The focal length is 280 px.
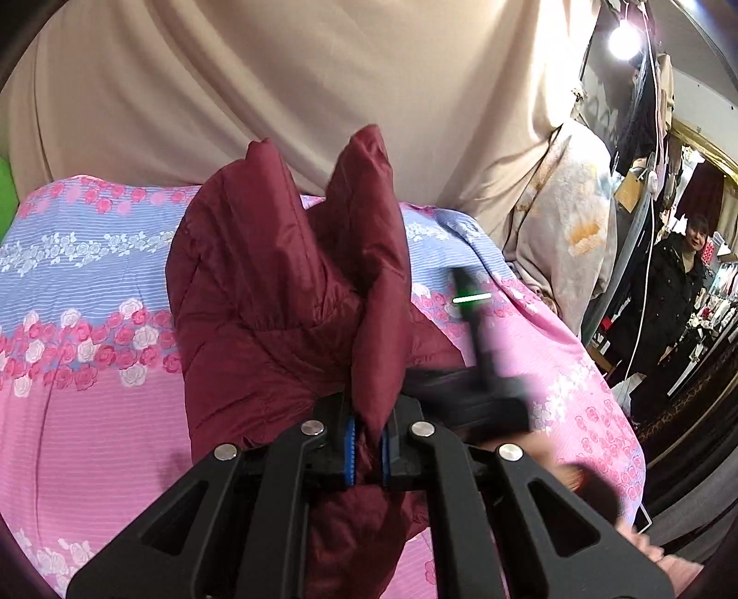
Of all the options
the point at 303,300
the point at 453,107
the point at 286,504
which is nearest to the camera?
the point at 286,504

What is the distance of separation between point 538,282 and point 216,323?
2.333 ft

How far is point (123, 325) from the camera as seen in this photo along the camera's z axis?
9.85 inches

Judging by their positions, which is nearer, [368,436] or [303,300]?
[368,436]

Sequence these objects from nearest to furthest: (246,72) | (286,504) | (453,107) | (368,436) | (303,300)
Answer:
(286,504) → (368,436) → (303,300) → (246,72) → (453,107)

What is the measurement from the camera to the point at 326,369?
0.117 meters

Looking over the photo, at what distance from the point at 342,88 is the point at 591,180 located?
25.38 inches

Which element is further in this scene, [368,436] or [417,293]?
[417,293]

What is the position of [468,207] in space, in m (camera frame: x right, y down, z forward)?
(0.267, -0.249, 0.683)

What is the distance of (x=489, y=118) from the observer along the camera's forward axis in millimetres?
546

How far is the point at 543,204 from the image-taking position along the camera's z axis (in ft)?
2.038

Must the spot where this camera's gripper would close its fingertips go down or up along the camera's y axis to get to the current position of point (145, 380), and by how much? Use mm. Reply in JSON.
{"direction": "down", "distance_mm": 49}

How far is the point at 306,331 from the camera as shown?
0.380 ft

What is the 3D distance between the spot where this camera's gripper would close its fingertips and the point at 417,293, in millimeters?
373

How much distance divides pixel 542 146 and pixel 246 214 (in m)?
0.862

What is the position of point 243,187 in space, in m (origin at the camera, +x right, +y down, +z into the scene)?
(-0.057, -0.054, 0.116)

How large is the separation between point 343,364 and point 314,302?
0.029 meters

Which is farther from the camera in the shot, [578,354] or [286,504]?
[578,354]

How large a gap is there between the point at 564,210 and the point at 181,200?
0.857m

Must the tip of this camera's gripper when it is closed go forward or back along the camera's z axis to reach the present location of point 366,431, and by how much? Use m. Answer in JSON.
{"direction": "back", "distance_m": 0.051}

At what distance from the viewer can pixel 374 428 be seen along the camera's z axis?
0.079 m

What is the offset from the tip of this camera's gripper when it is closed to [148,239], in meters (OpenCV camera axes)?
(-0.340, -0.132, 0.207)

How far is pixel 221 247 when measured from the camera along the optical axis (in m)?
0.125

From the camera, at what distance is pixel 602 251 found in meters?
0.516

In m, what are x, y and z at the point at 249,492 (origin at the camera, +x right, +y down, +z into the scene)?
(-0.032, 0.052, 0.060)

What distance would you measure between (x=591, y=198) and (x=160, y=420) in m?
0.916

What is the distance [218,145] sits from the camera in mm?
390
